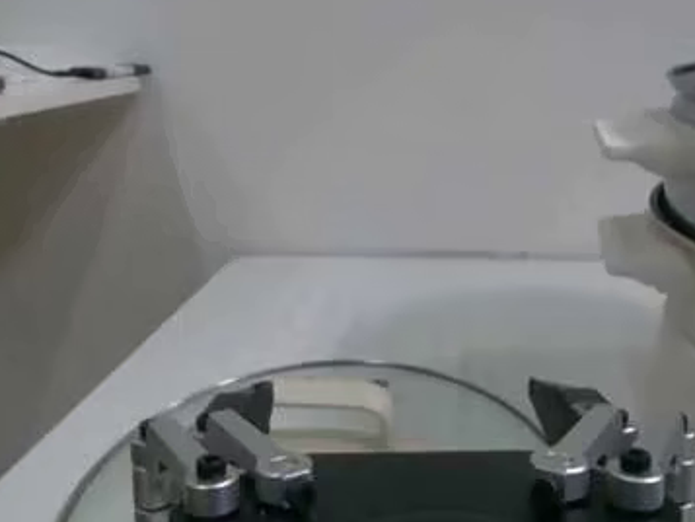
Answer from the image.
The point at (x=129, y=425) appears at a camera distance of 442 mm.
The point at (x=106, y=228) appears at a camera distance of 784 mm.
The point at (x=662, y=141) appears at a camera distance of 295 mm.
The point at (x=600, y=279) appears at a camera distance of 625 mm.
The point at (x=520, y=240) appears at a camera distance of 693 mm.
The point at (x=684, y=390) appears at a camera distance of 329 mm.
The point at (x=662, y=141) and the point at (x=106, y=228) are 659 mm apart.
